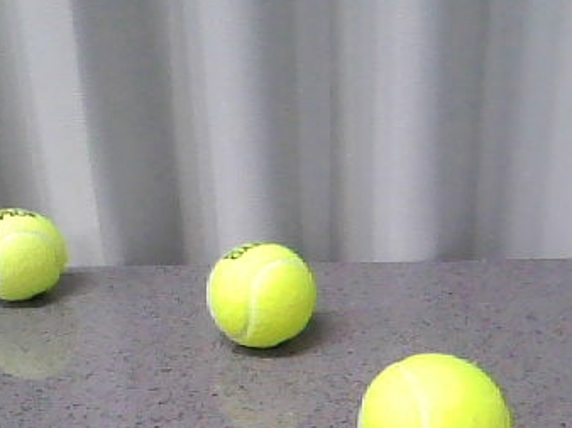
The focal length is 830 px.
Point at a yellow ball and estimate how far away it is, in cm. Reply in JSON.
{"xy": [16, 251], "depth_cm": 58.7}
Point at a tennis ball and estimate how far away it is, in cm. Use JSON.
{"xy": [434, 420], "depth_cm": 35.1}
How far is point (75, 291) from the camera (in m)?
0.65
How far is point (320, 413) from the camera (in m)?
0.46
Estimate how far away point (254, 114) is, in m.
0.64
